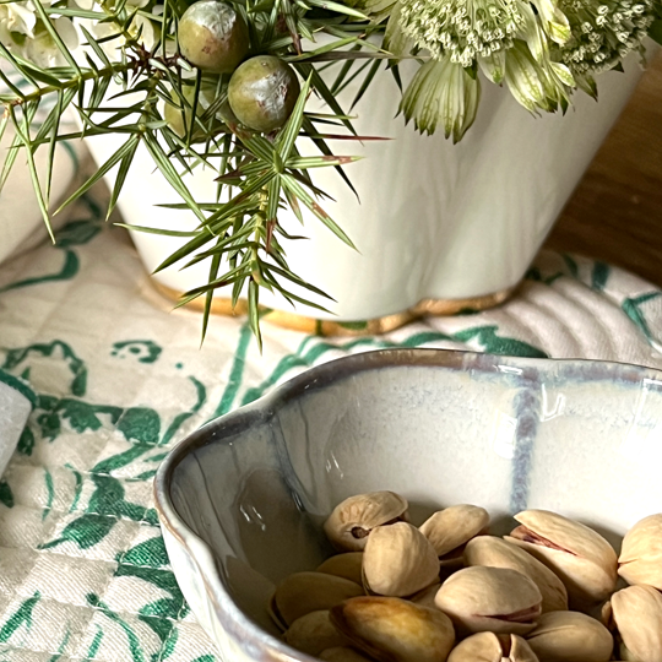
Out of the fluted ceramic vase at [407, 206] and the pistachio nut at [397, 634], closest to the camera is the pistachio nut.
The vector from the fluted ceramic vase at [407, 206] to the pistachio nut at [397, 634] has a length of 0.149 m.
